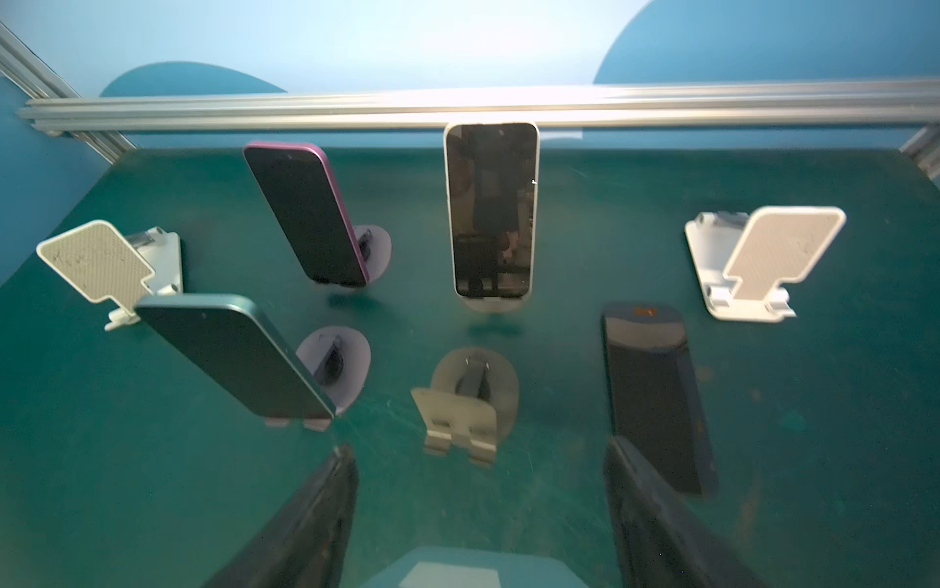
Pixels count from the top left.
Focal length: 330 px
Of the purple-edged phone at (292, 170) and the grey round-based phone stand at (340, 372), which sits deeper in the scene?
The grey round-based phone stand.
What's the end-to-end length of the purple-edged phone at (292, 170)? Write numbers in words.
One hundred forty-four millimetres.
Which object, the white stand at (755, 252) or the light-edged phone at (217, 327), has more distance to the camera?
The white stand.
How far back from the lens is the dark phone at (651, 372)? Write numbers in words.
Two hundred ninety-five millimetres.
